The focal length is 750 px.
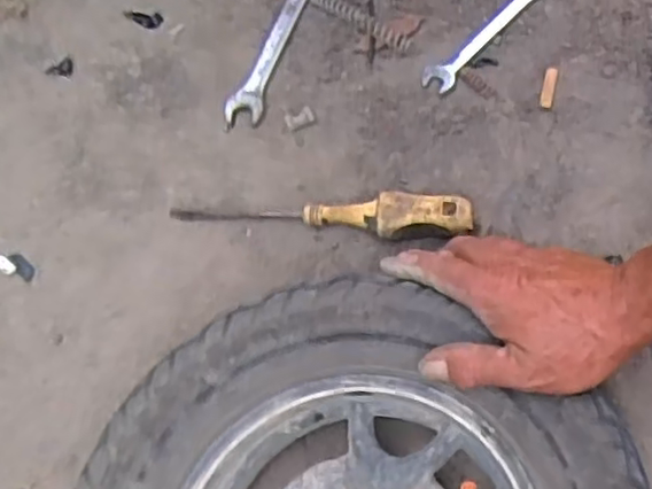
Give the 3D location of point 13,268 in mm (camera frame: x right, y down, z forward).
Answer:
(-214, 19, 619)

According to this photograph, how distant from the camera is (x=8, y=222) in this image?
2.088 feet

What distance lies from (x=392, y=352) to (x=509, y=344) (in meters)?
0.075

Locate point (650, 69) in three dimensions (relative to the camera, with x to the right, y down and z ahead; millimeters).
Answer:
(246, -135, 539)

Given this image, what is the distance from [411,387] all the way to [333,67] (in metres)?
0.279

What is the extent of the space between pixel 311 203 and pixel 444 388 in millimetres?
188

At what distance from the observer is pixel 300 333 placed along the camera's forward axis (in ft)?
1.527

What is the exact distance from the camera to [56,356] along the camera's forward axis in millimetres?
591

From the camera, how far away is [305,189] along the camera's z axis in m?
0.578

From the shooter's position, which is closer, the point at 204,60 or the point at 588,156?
the point at 588,156

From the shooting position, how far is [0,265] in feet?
2.036

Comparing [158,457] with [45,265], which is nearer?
[158,457]

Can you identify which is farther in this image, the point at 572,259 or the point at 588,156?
the point at 588,156

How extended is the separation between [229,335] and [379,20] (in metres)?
0.280

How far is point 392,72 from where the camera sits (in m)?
0.594

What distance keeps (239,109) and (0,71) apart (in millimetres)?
199

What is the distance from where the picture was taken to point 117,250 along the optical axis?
603 mm

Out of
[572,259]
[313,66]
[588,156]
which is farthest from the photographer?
[313,66]

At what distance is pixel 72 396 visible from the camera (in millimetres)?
580

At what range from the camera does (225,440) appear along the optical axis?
1.527ft

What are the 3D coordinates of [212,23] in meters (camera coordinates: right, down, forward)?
(-0.080, -0.172, 0.644)

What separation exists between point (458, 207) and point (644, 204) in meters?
0.139

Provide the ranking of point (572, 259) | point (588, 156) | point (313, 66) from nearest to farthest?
point (572, 259) < point (588, 156) < point (313, 66)
